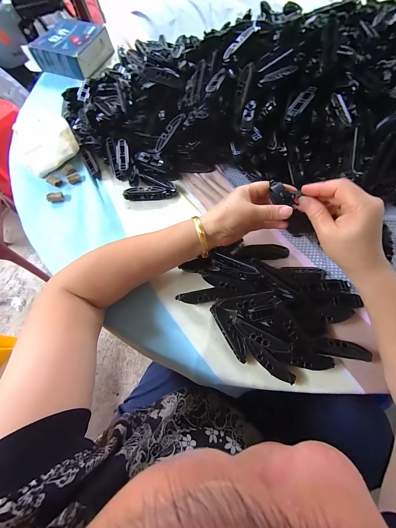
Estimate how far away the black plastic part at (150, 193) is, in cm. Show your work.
Endpoints: (122, 194), (178, 193)
True span ≈ 9.8 cm
Apparent span = sqrt((178 - 122)^2 + (194 - 193)^2) = 56 px
Focal length ≈ 220 px
Depth = focal length * true span / apparent span = 220 * 9.8 / 56 = 38.5 cm
